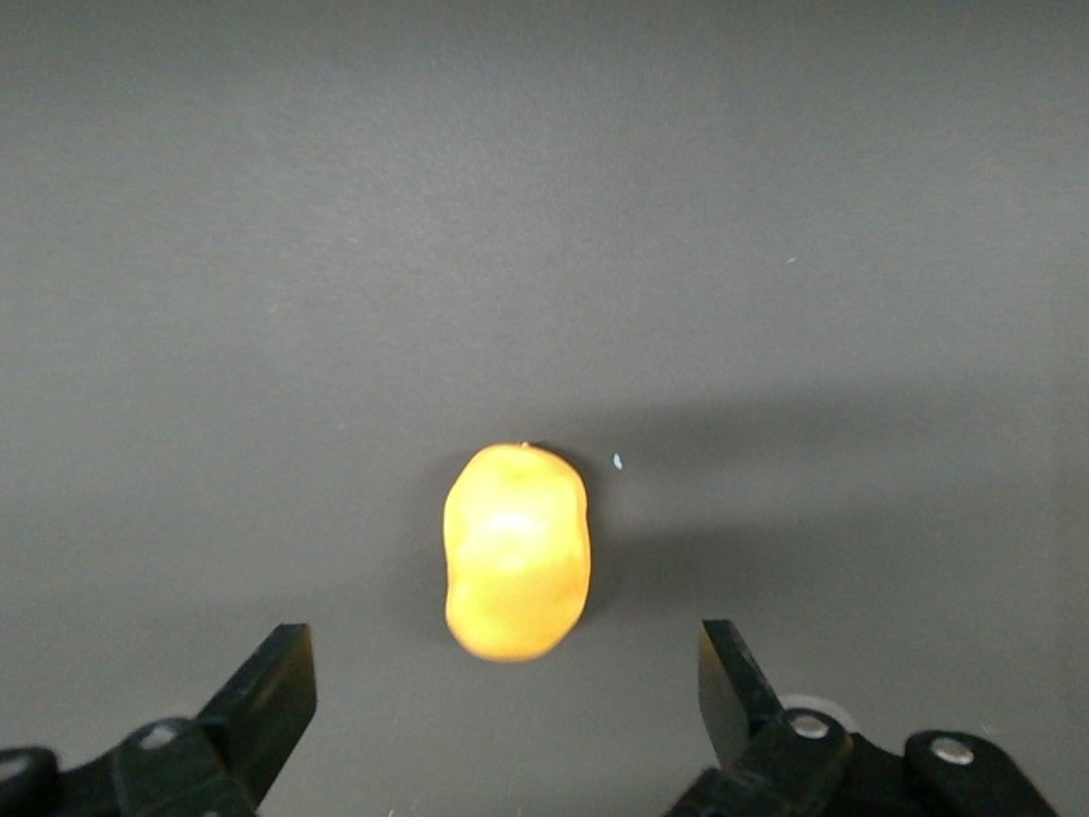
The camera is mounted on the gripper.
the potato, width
6.1cm
